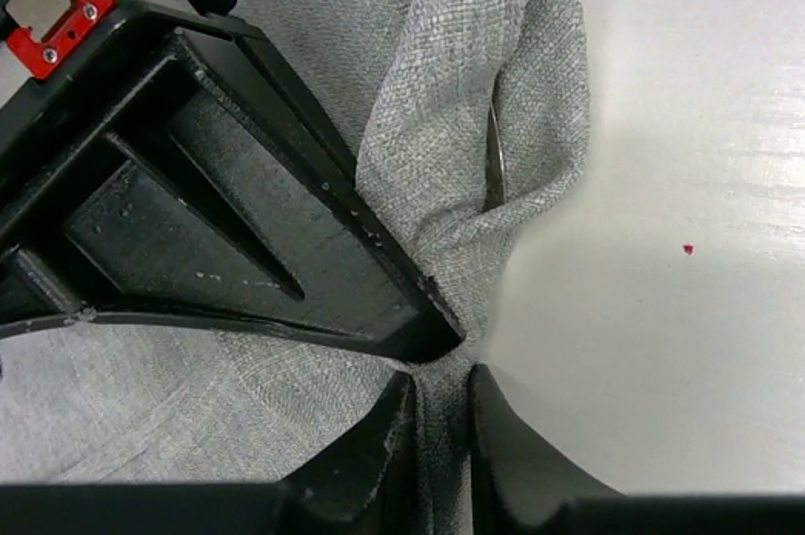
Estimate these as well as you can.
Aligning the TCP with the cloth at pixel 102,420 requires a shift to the left.
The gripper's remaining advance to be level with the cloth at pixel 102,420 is 3.2cm.
